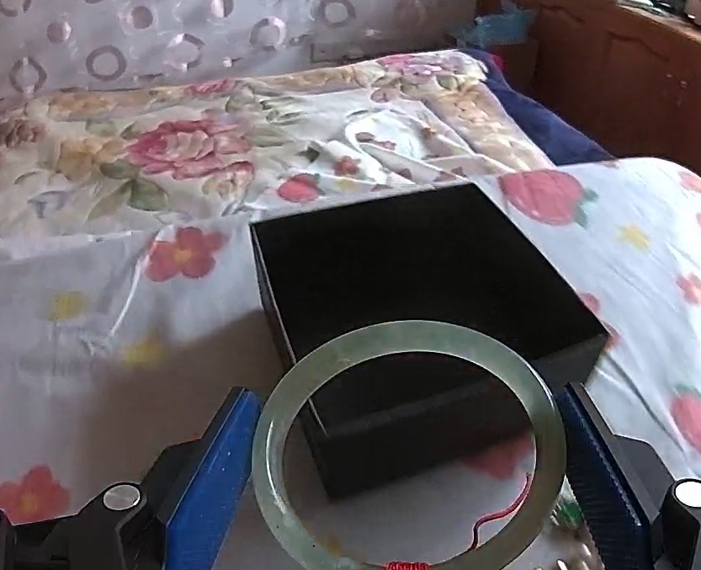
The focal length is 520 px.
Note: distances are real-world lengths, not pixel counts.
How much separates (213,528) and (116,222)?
81.3 centimetres

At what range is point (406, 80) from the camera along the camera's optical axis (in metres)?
1.230

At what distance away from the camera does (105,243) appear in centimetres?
33.3

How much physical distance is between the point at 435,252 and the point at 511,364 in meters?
0.176

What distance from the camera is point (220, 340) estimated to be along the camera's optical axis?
0.893ft

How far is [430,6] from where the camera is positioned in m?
1.922

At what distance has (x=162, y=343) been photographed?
10.62 inches

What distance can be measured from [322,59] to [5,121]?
133.9cm

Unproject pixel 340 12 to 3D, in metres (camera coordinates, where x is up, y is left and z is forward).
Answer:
(1.086, 0.063, 1.874)

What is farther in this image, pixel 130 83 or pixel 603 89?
pixel 130 83

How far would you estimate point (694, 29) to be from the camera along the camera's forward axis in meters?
1.191

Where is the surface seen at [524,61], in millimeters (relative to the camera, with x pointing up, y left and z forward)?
(837, -638, 1729)

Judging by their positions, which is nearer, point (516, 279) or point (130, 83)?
point (516, 279)

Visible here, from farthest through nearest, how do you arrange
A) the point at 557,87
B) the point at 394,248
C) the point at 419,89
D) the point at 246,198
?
1. the point at 557,87
2. the point at 419,89
3. the point at 246,198
4. the point at 394,248

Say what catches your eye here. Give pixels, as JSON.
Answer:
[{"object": "jade bangle", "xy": [410, 458]}]

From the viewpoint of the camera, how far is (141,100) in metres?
1.172

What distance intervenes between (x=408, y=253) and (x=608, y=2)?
1596 millimetres

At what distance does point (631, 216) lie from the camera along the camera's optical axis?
0.358 meters
